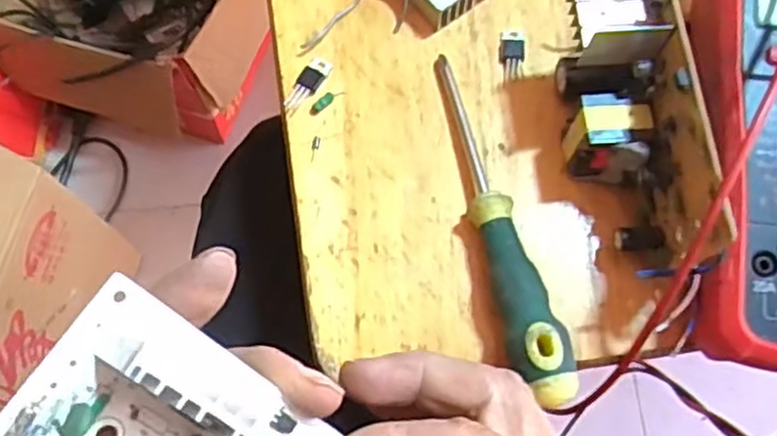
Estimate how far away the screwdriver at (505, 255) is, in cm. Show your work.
Edges: (443, 56), (541, 406)
Real span across the line of sight ≈ 14.6 cm
Span in the image = √((541 - 443)² + (406 - 56)²) = 363 px
Focal length ≈ 730 px
Distance from the camera = focal length · real span / span in the image = 730 · 14.6 / 363 = 29.4 cm
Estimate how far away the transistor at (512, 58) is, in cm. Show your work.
Edges: (512, 31), (510, 80)
Real span across the line of sight ≈ 2.2 cm
Span in the image = √((512 - 510)² + (80 - 31)²) = 49 px
Distance from the camera = focal length · real span / span in the image = 730 · 2.2 / 49 = 32.8 cm
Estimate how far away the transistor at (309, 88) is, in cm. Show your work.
Edges: (324, 60), (285, 112)
Real span across the line of sight ≈ 2.9 cm
Span in the image = √((324 - 285)² + (112 - 60)²) = 65 px
Distance from the camera = focal length · real span / span in the image = 730 · 2.9 / 65 = 32.6 cm
